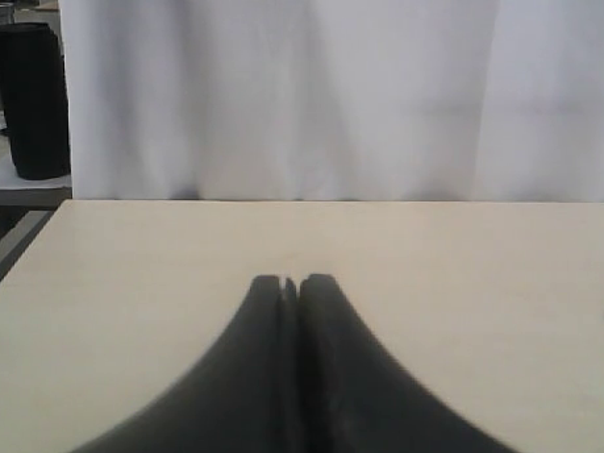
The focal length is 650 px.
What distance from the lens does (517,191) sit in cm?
71.2

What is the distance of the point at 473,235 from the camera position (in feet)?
2.124

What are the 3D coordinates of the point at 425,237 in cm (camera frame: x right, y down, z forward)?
(12.2, 1.1, 64.1)

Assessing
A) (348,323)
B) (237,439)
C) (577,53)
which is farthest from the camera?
(577,53)

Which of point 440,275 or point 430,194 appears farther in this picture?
point 430,194

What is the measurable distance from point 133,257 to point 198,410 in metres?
0.546

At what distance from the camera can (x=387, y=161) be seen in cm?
68.7

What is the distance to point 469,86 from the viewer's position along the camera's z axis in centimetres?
64.9

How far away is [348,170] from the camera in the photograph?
27.16 inches

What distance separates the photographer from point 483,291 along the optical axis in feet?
1.828

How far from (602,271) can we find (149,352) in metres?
0.396

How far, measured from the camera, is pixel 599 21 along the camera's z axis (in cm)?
62.4

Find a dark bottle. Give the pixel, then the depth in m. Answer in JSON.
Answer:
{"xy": [32, 95], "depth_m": 0.715}

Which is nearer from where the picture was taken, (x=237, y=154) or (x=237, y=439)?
(x=237, y=439)

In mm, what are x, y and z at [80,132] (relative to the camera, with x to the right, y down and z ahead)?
(-225, -96, 656)

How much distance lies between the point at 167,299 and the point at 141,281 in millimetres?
39

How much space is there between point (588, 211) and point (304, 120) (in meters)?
0.320

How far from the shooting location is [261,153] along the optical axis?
2.218 ft
